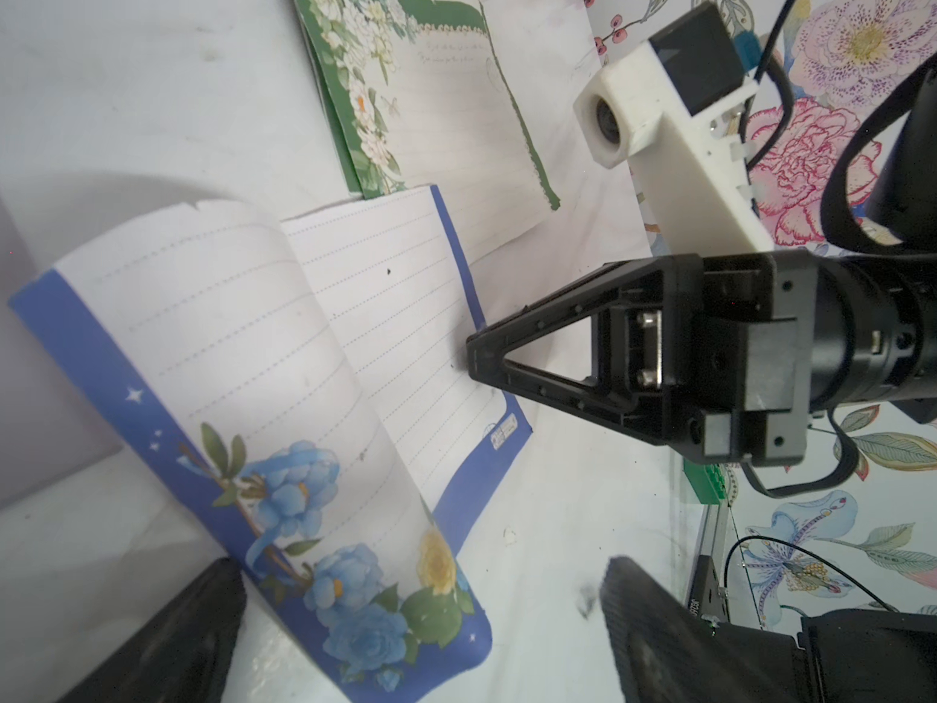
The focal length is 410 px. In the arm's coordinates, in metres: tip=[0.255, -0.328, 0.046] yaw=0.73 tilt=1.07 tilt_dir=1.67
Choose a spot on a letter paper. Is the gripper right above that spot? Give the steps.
Letter paper: pixel (253, 351)
Where the gripper would land: (386, 575)
Offset right in the image ≈ -0.041 m
Offset up in the image ≈ 0.047 m
Image right, in the arm's axes = (cos(yaw), sin(yaw)) = (cos(0.73), sin(0.73)) = (0.745, 0.667)
Image up, in the arm's axes = (-sin(yaw), cos(yaw)) = (-0.667, 0.745)
Move = offset right × image right + offset up × image up = -0.041 × (0.745, 0.667) + 0.047 × (-0.667, 0.745) = (-0.062, 0.008) m
Goal = tip + move = (0.255, -0.328) + (-0.062, 0.008) = (0.193, -0.320) m
Distance to move = √((-0.062)² + 0.008²) = 0.063 m
Lined up (within 0.02 m)? 0.063 ≥ 0.02, so no
